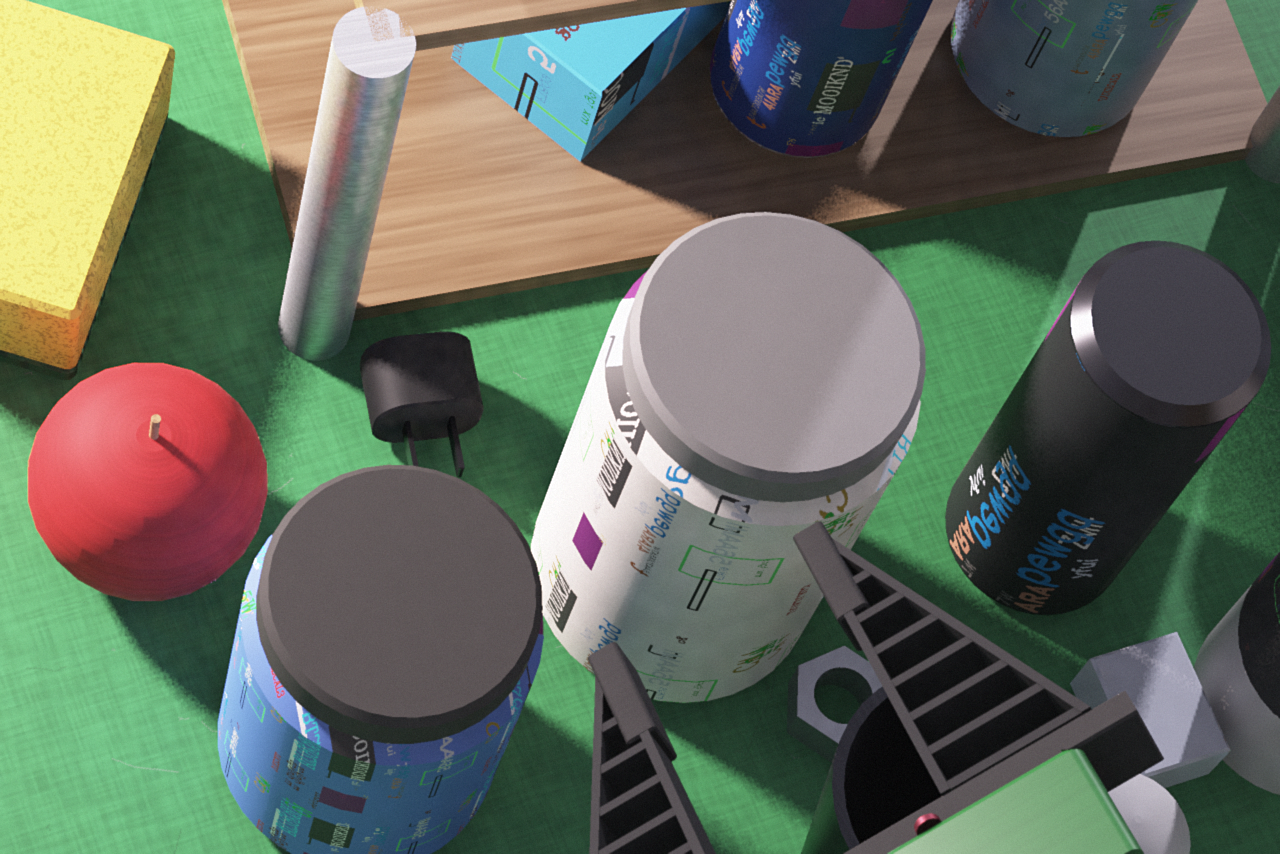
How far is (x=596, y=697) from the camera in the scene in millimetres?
686

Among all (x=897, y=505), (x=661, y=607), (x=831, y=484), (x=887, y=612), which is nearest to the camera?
(x=887, y=612)

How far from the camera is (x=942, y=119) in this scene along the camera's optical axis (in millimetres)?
1058

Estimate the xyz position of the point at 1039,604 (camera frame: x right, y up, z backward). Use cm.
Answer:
(11.2, -5.0, -99.0)

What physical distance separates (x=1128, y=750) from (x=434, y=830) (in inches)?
12.48

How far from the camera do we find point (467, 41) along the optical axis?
87.4 centimetres

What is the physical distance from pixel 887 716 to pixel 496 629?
105 millimetres

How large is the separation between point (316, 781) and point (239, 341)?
0.548ft

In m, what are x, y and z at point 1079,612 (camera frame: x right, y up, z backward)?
(0.125, -0.053, -1.004)

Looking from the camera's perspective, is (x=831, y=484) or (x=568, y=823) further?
(x=568, y=823)

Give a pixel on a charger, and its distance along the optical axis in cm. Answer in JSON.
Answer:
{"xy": [422, 390], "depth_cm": 97.0}

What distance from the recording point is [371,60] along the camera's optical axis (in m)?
0.859

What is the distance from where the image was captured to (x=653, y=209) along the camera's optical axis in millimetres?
1027

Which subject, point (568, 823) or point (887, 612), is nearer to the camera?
point (887, 612)

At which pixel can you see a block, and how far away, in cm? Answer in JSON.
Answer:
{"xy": [1160, 704], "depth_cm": 97.3}

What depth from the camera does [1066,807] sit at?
2.017 ft

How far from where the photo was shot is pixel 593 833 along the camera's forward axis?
0.663m

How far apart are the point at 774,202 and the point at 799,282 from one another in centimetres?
17.4

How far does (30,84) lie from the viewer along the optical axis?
3.185 feet
